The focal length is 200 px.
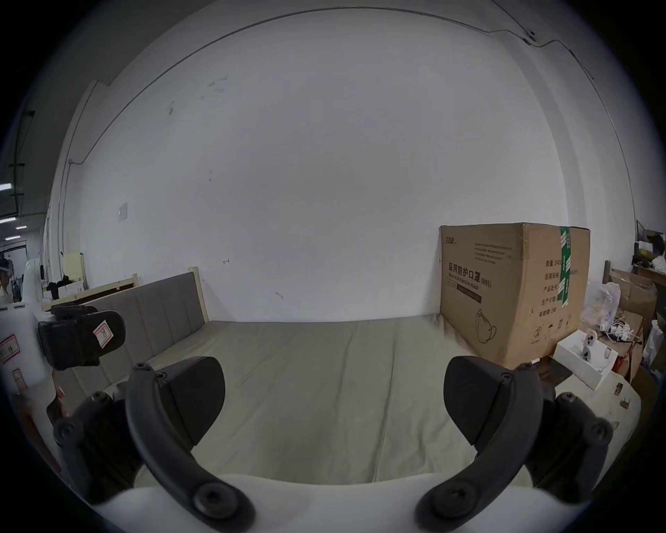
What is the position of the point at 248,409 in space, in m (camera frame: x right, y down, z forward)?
(-0.251, 0.422, 0.449)

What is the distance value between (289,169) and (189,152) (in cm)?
85.7

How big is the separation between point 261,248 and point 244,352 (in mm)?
567

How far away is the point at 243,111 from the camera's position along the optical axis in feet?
3.10

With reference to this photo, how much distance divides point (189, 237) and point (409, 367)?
57.29 inches

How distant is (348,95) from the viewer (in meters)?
0.88

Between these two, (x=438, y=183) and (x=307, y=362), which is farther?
(x=438, y=183)

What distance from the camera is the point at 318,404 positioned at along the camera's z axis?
1.573 feet

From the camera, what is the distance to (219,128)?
3.197 feet

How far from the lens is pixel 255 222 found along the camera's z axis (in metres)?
1.05

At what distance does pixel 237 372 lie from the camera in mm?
628

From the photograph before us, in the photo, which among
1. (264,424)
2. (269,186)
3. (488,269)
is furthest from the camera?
(269,186)

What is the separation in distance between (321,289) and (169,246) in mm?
1197

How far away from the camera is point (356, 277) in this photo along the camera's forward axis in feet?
3.41

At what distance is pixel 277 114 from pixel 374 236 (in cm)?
94.7

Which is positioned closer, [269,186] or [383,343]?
[383,343]

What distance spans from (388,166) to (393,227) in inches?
13.07

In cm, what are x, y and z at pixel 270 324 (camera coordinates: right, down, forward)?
(-36.5, 33.7, 108.2)

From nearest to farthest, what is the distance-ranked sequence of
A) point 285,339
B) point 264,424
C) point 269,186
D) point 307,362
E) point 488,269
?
point 264,424 < point 488,269 < point 307,362 < point 285,339 < point 269,186

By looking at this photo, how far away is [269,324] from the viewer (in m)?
1.08

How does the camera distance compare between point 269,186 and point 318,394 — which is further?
point 269,186

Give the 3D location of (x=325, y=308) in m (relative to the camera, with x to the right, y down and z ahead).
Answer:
(-0.043, 0.232, 1.083)

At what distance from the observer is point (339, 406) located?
46.8cm
